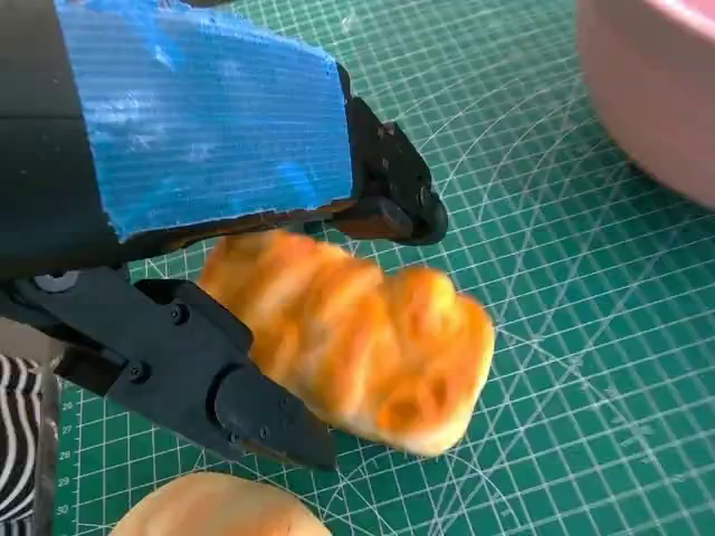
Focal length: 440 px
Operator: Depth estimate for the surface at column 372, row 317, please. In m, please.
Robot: approximately 0.128 m
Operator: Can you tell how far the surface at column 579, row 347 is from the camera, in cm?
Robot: approximately 16.5 cm
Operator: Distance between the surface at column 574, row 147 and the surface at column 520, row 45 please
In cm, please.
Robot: approximately 8.2 cm
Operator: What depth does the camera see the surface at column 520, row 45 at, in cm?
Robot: approximately 25.1 cm
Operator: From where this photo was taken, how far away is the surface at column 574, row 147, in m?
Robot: approximately 0.211 m
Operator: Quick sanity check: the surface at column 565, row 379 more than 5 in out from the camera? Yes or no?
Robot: yes
